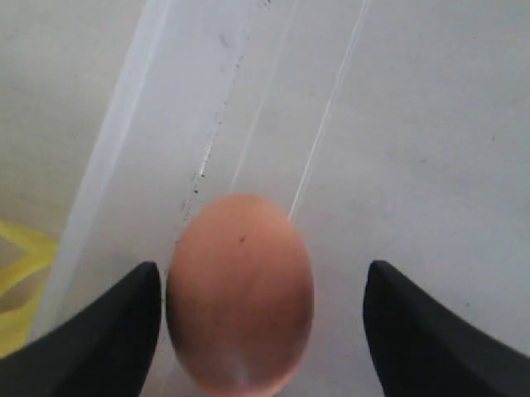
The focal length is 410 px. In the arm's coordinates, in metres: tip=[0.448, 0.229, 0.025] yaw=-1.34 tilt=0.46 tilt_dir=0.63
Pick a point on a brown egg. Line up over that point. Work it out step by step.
Brown egg: at (240, 301)
Where the gripper would land: (261, 290)
Gap right in the image: about -0.002 m
Gap up in the image: about 0.000 m
Image right, in the arm's axes = (cos(yaw), sin(yaw)) = (cos(-1.34), sin(-1.34)) = (0.229, -0.973)
Image up, in the arm's axes = (-sin(yaw), cos(yaw)) = (0.973, 0.229)
Move = gap right * image right + gap up * image up = -0.002 * (0.229, -0.973) + 0.000 * (0.973, 0.229) = (0.000, 0.002) m
Target = tip + move = (0.448, 0.229) + (0.000, 0.002) = (0.448, 0.231) m
Distance to move = sqrt(0.000^2 + 0.002^2) = 0.002 m
Lined up to begin with (within 0.02 m)? 0.002 < 0.02, so yes
